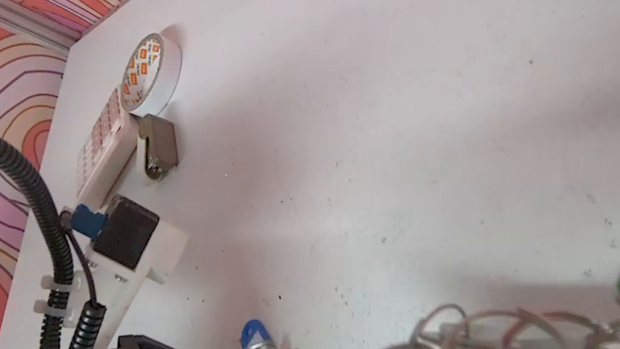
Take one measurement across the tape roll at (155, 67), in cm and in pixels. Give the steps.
Actual size ~ 8.9 cm
Edge pixels: (134, 115), (168, 39)
Size in pixels = sqrt((168 - 134)**2 + (115 - 39)**2) = 83 px
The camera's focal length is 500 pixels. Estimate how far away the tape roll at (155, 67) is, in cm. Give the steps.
Distance = focal length * actual size / size in pixels = 500 * 8.9 / 83 = 53.6 cm
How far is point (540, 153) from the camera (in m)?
0.245
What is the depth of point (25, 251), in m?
0.740
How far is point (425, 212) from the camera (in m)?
0.282
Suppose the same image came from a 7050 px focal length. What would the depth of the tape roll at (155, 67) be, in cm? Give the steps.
Distance = focal length * actual size / size in pixels = 7050 * 8.9 / 83 = 756.0 cm
